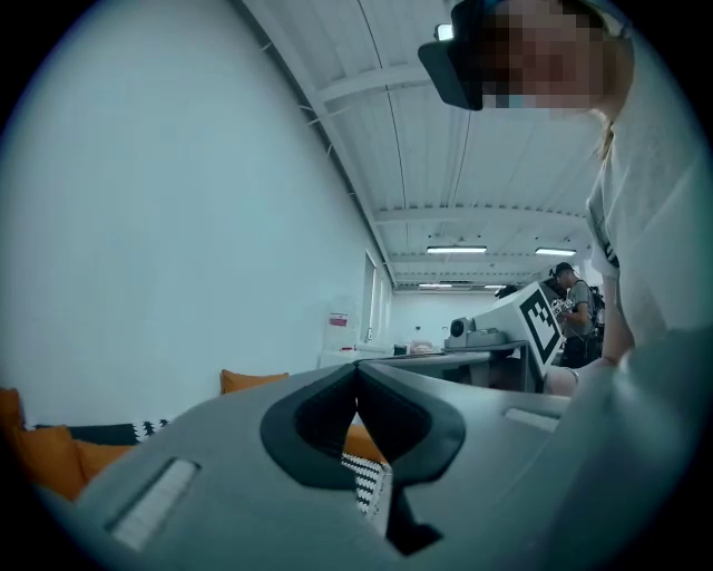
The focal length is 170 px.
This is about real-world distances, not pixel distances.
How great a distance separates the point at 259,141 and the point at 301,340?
55.98 inches

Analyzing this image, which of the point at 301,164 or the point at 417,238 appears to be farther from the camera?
the point at 417,238

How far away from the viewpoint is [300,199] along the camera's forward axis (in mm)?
1221

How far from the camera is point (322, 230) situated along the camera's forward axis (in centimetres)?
157.8

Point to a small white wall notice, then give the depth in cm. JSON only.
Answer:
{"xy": [337, 319], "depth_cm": 150.1}

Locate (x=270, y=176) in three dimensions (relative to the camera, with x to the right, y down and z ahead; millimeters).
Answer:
(-556, -691, 901)

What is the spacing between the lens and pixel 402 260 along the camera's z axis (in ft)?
14.038

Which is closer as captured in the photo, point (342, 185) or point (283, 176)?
point (283, 176)

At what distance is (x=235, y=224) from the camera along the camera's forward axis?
0.721 m

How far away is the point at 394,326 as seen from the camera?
186.57 inches

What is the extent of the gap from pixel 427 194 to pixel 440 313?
136.27 inches

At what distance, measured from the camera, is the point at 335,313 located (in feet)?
4.970

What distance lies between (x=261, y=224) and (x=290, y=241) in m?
0.273

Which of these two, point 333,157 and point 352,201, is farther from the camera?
point 352,201

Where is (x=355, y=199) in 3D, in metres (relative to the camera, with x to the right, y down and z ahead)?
(-0.013, -1.330, 2.457)

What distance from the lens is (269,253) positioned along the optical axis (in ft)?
3.129

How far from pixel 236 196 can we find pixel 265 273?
459mm

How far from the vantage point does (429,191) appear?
7.096 feet
